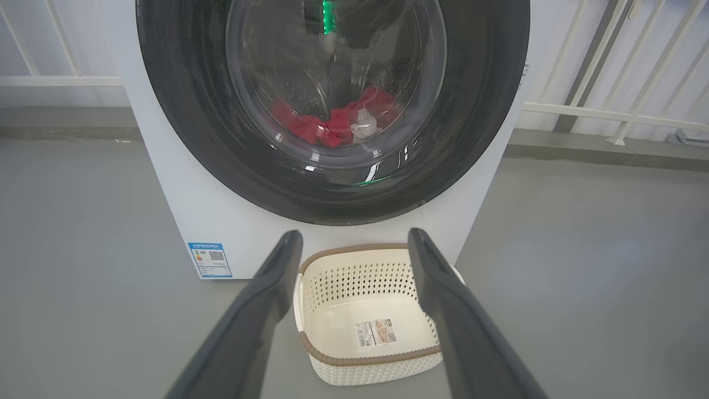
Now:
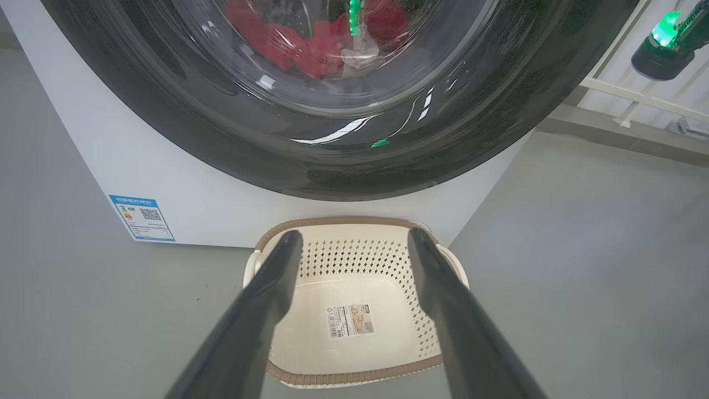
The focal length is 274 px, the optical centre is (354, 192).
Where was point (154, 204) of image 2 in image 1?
[220, 247]
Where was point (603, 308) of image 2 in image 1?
[607, 312]
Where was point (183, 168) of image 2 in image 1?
[244, 217]
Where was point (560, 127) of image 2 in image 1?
[556, 154]
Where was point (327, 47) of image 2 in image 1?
[340, 126]
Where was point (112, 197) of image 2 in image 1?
[189, 244]
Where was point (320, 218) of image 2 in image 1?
[345, 247]
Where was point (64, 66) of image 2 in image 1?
[173, 155]
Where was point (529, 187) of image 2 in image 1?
[530, 210]
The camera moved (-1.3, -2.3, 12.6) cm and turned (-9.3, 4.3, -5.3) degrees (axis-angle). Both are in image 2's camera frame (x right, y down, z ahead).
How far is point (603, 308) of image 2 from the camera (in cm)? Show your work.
Same point in image 1: (607, 312)
Lens distortion: too large to triangulate
Depth by eye ≈ 53.7 cm
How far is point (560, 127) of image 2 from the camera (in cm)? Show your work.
Same point in image 1: (556, 154)
Lens distortion: small
Without the rotation = (556, 154) rotated by (9.3, -4.3, 5.3) degrees = (536, 128)
Shift in x = 536 − 560 = -24 px
Pixels from centre = 536 − 354 = 182 px
Depth = (focal length × move right − pixels from centre × move ahead) ÷ shift = (274 × (-1.3) − 182 × 12.6) ÷ (-24) = (-356.2 − 2293.2) ÷ (-24) = -2649.4 ÷ (-24) = 110.4 cm
